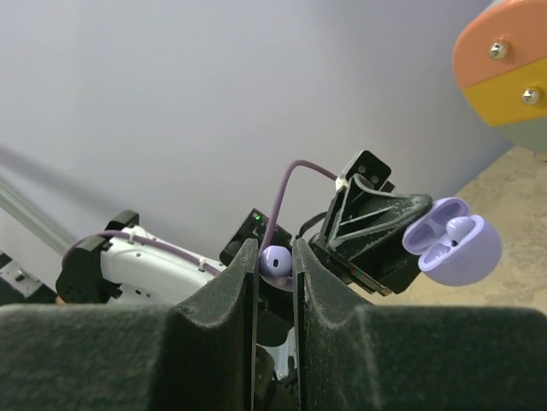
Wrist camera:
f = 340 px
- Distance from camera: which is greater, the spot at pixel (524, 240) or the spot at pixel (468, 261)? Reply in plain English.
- Measured from the camera, the farther of the spot at pixel (524, 240) and the spot at pixel (468, 261) is the spot at pixel (524, 240).
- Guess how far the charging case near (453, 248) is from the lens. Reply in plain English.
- The charging case near (453, 248) has a depth from the camera of 19.9 centimetres.
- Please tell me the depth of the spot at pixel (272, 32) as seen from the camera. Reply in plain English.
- Looking through the camera, the spot at pixel (272, 32) is about 62.4 centimetres away.
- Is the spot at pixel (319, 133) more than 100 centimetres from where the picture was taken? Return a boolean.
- False
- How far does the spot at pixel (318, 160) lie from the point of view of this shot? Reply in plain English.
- The spot at pixel (318, 160) lies at roughly 69.2 centimetres from the camera.
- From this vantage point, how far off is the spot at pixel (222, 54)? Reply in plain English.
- The spot at pixel (222, 54) sits 64.1 centimetres from the camera.
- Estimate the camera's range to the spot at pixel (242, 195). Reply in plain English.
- As far as I can tell, the spot at pixel (242, 195) is 72.4 centimetres from the camera.
